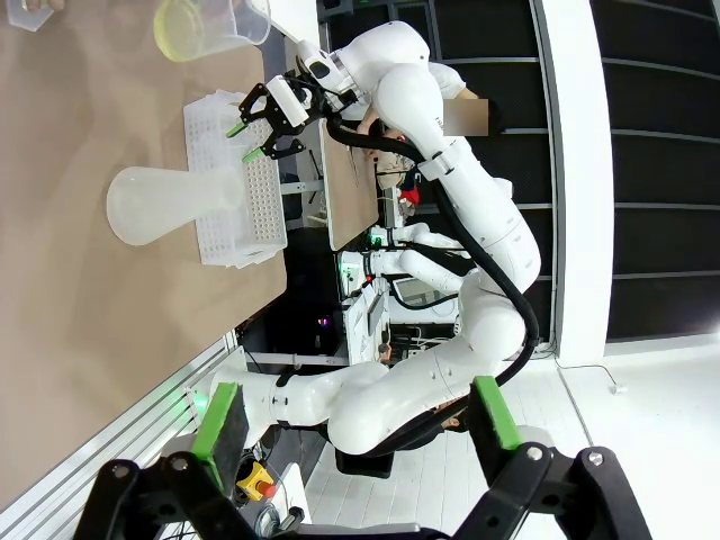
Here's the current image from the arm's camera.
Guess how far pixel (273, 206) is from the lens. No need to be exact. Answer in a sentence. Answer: It's 805 millimeters away.
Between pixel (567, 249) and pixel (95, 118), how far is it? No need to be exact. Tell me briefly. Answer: Estimated: 4850 millimeters.
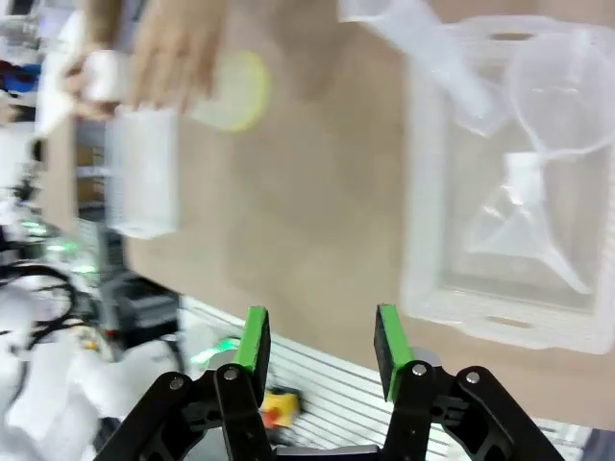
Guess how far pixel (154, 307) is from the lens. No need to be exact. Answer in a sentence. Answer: It's 2019 millimeters away.
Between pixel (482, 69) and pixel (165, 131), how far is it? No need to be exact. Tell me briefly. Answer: Estimated: 603 millimeters.
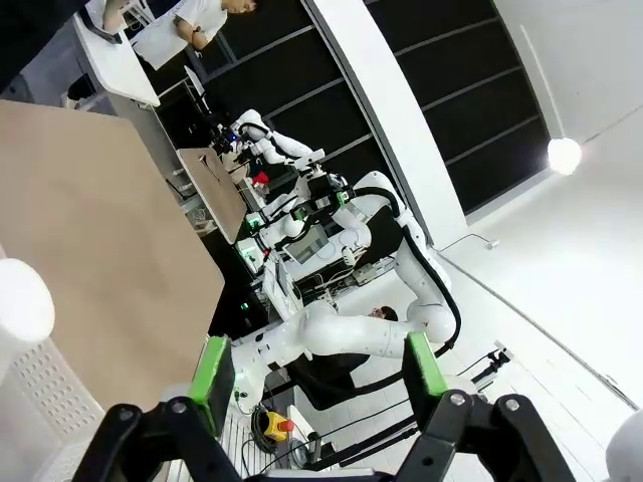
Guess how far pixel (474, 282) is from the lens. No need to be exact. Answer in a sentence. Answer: It's 4019 millimeters away.
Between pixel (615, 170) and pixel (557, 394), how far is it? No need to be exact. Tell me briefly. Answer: Estimated: 3423 millimeters.
